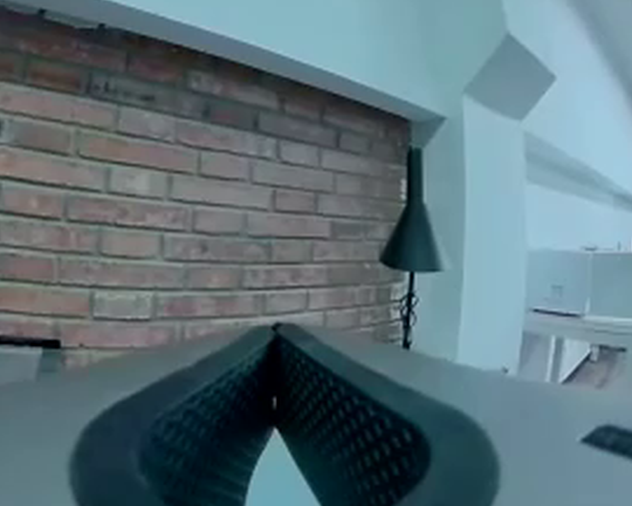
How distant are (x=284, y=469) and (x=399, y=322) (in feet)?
2.208

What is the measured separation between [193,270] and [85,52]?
1.558 ft

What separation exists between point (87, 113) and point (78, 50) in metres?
0.125

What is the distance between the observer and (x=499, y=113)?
3.336 ft

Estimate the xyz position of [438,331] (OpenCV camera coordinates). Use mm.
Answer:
(333, 221, 980)

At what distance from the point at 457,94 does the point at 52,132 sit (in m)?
0.989

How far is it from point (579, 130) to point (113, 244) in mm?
2320

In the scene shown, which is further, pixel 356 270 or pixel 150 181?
pixel 356 270

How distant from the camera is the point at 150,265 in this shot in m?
0.637

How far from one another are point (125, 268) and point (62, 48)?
43.0 cm

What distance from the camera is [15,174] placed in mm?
462

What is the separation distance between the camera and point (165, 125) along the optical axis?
1.992ft

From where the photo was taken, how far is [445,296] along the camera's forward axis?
96.6 cm

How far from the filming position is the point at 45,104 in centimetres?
46.8

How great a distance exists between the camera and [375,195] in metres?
0.977

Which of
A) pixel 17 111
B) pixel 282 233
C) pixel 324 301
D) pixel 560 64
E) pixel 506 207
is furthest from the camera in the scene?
pixel 560 64

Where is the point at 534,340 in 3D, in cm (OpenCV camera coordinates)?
(115.7, 51.5, 181.7)

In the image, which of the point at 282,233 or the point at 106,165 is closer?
the point at 106,165

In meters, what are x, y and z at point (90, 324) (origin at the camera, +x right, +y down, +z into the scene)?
(-0.400, 0.150, 0.581)

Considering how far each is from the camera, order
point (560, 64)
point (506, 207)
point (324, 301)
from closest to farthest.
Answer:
1. point (324, 301)
2. point (506, 207)
3. point (560, 64)

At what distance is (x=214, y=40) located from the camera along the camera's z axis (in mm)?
536

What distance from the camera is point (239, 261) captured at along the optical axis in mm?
750

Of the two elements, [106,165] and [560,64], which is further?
[560,64]
